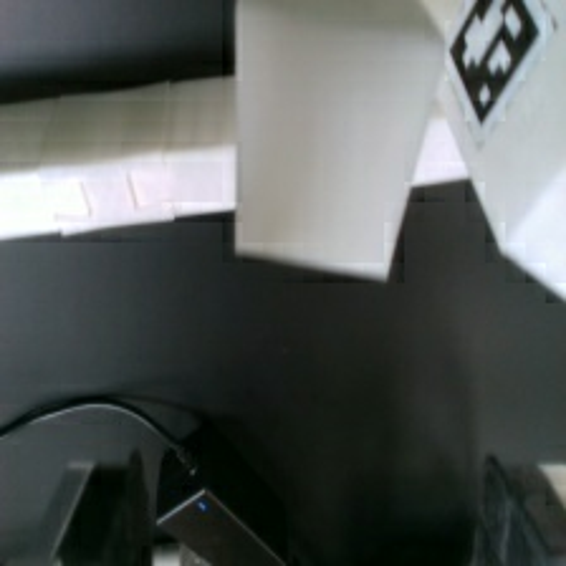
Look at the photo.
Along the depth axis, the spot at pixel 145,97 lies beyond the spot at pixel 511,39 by 2.7 inches.
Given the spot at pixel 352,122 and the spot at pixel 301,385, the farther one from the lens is the spot at pixel 301,385.
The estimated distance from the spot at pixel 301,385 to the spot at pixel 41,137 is 7.5 inches.
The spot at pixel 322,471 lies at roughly 14.2 inches from the camera.
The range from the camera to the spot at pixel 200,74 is 7.3 inches.
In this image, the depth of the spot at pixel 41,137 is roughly 6.9 inches.
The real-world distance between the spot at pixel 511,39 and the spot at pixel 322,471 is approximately 11.1 inches.
